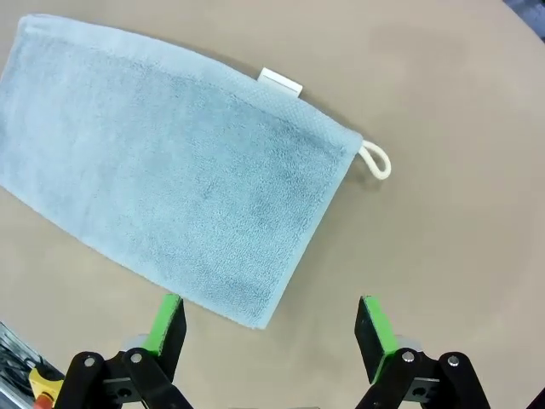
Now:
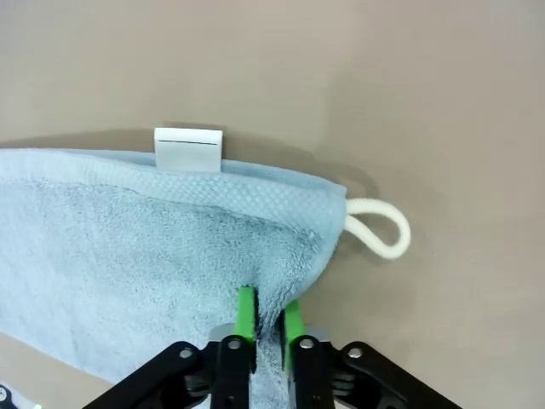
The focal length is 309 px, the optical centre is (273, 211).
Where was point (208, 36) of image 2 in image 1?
[316, 34]
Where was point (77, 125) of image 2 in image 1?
[203, 43]
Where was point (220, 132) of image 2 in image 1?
[301, 86]
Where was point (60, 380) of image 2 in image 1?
[25, 263]
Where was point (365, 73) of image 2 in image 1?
[389, 88]
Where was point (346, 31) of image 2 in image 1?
[387, 64]
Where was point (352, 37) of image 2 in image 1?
[389, 68]
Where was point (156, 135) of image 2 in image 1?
[261, 72]
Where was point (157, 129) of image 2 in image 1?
[263, 69]
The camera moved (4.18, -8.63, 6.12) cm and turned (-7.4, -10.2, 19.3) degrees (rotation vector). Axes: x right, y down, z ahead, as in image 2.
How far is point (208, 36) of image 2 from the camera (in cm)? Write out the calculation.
Match in image 1: (316, 34)
Lens distortion: too large to triangulate
Depth by eye ≈ 11.1 cm
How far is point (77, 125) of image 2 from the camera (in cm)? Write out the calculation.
Match in image 1: (203, 43)
Lens distortion: too large to triangulate
Depth by eye ≈ 13.2 cm
